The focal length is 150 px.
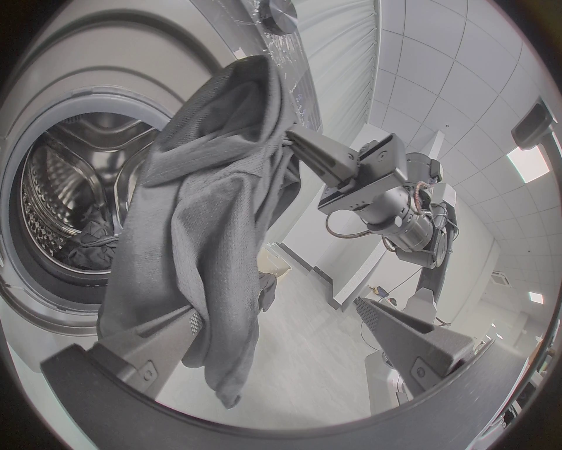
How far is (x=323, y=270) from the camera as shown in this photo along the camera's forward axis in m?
2.60

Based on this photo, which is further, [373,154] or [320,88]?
[320,88]

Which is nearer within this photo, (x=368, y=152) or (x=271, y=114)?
(x=271, y=114)

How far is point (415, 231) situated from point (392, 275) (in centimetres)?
267.4

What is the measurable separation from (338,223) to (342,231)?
154 mm

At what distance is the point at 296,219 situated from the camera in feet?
8.64

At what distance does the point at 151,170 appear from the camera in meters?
0.09

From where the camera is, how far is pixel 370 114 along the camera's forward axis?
84.94 inches

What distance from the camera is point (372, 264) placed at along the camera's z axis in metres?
1.64

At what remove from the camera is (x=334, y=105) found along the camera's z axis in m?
1.25

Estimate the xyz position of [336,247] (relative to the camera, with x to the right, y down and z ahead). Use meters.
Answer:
(0.979, 0.400, 2.566)

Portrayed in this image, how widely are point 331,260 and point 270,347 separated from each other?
213.9 cm

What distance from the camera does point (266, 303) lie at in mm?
568

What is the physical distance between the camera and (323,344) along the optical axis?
35.52 inches

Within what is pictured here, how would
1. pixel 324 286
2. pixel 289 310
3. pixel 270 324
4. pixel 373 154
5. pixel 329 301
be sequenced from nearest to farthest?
1. pixel 373 154
2. pixel 270 324
3. pixel 289 310
4. pixel 329 301
5. pixel 324 286

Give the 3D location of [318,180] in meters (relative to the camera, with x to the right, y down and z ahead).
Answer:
(0.567, -0.670, 2.230)

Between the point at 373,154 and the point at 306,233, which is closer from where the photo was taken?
the point at 373,154

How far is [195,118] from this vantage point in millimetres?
87

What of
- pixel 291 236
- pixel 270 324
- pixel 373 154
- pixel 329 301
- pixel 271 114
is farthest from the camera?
pixel 291 236

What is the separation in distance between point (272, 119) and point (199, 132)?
60 mm

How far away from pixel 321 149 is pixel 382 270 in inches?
105.15

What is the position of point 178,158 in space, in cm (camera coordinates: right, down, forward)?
(-7.3, -4.7, 9.0)

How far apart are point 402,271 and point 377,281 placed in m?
0.47
